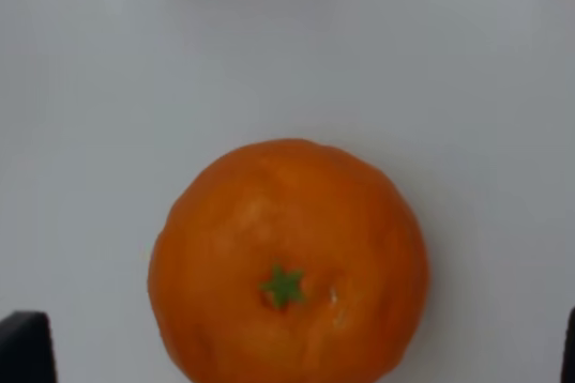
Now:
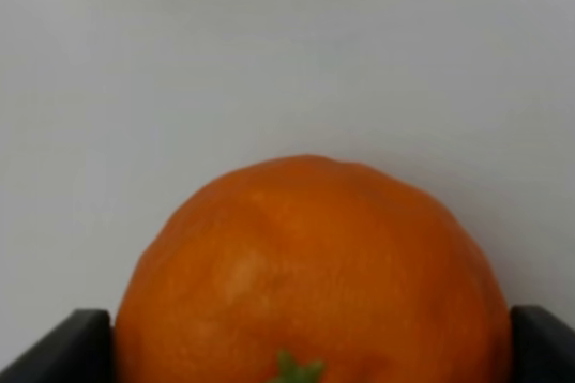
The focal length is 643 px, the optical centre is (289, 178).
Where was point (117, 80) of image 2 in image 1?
[155, 81]
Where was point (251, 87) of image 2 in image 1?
[258, 92]
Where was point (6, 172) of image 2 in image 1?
[63, 146]
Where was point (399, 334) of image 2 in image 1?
[360, 249]
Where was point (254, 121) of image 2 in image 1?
[259, 117]
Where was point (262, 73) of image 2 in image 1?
[268, 82]
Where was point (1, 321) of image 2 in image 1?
[51, 260]
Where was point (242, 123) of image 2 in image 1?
[250, 119]
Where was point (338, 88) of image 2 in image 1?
[323, 97]
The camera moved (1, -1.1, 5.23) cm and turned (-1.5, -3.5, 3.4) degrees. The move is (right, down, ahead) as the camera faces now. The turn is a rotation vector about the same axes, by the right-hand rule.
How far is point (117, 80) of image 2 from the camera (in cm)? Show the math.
In image 1: (155, 81)
Lens distortion: small
Corrected for the turn = (155, 81) rotated by (1.5, 3.5, -3.4) degrees = (189, 72)
Disparity in x = 189 - 117 = 72 px
Pixels from centre = 189 - 289 = -100 px
Depth = (focal length × move right - pixels from centre × move ahead) / disparity = (643 × 1 - (-100) × 5.23) / 72 = (643 - (-523)) / 72 = 1166 / 72 = 16.2 cm
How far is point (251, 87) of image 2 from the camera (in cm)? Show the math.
In image 1: (258, 92)
Lens distortion: small
Corrected for the turn = (258, 92) rotated by (1.5, 3.5, -3.4) degrees = (292, 76)
Disparity in x = 292 - 251 = 41 px
Pixels from centre = 292 - 289 = 3 px
Depth = (focal length × move right - pixels from centre × move ahead) / disparity = (643 × 1 - 3 × 5.23) / 41 = (643 - 15.69) / 41 = 627.31 / 41 = 15.3 cm
